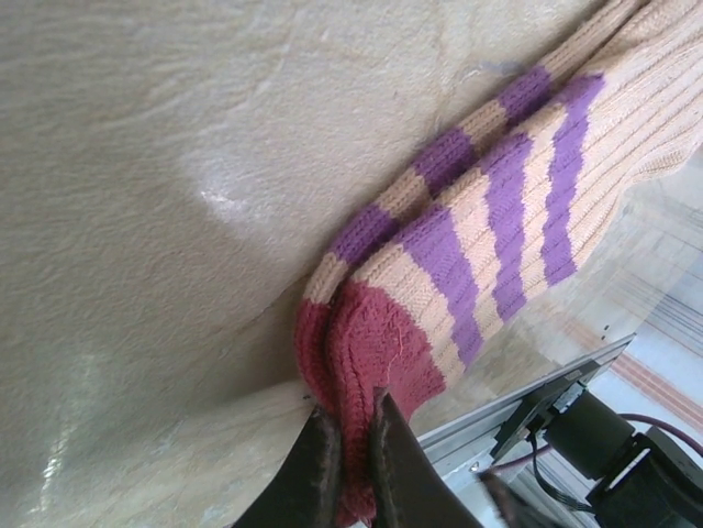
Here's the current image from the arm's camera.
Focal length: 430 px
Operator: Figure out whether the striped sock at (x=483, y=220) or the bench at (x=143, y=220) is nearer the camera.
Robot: the bench
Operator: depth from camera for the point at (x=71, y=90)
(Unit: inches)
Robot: 1.7 in
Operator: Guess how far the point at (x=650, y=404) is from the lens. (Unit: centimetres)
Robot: 60.0 cm
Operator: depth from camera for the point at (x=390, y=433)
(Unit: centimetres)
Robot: 6.9 cm
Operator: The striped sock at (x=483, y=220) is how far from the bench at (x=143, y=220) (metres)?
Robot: 0.069 m
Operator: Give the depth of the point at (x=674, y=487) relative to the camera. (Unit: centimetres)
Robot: 30.3 cm
